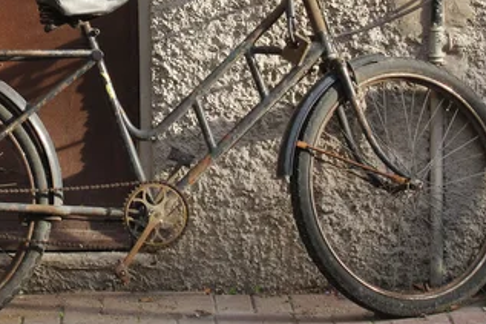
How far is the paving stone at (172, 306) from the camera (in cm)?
521.9
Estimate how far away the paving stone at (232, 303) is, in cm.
521.5
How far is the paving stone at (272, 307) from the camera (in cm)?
519.5
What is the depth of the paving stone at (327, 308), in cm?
516.8
